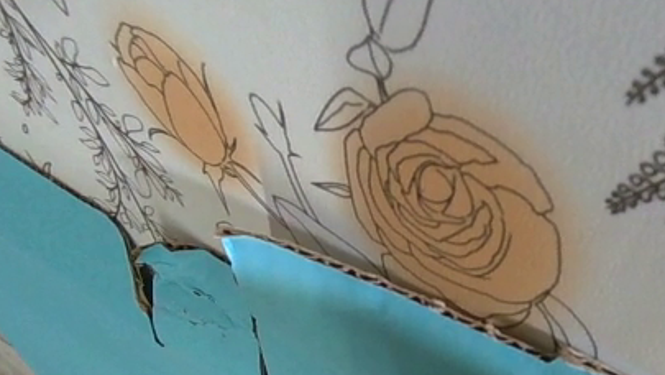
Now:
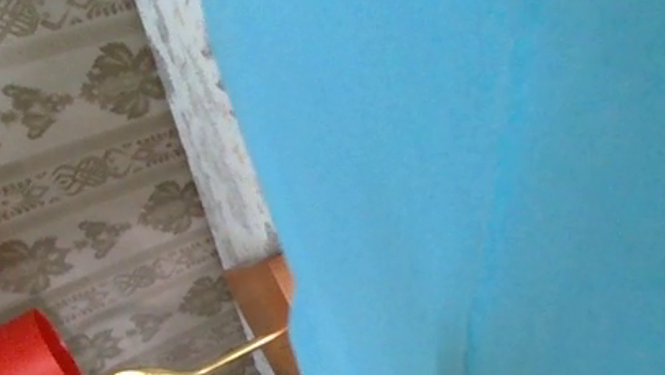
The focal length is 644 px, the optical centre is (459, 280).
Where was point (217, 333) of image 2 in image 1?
out of view
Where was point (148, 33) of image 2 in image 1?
out of view
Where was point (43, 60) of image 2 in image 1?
out of view
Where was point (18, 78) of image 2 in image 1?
out of view
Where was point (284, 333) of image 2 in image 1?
out of view
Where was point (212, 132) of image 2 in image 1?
out of view
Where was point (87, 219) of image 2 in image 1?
out of view
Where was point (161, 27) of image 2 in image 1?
out of view
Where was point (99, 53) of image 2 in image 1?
out of view
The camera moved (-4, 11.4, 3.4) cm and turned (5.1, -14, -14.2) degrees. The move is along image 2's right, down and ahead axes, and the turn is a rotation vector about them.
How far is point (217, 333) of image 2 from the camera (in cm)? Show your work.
Match in image 1: out of view, so can't triangulate
Depth ~ 78.4 cm
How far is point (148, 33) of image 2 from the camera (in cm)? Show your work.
Match in image 1: out of view, so can't triangulate
Depth ~ 47.6 cm
